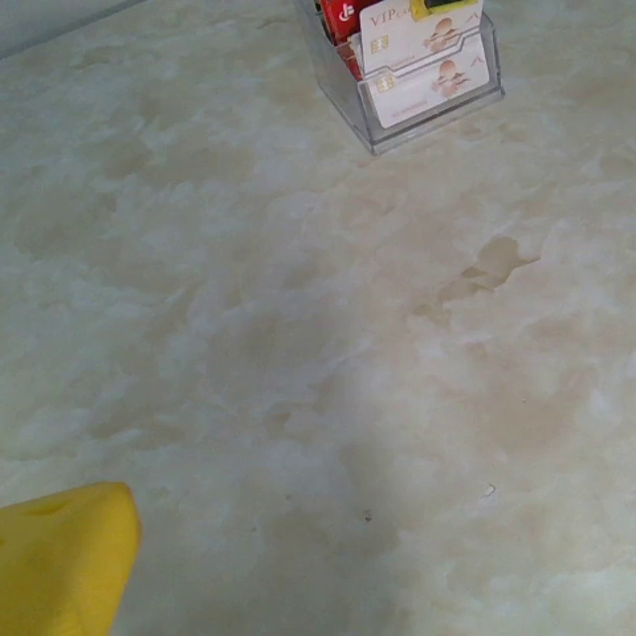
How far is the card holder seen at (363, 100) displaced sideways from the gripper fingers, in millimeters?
21 mm left to line up with the card holder seen at (363, 100).
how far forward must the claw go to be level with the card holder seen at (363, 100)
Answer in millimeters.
It's 294 mm.
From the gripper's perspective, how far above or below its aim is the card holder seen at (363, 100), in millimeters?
About 54 mm up.
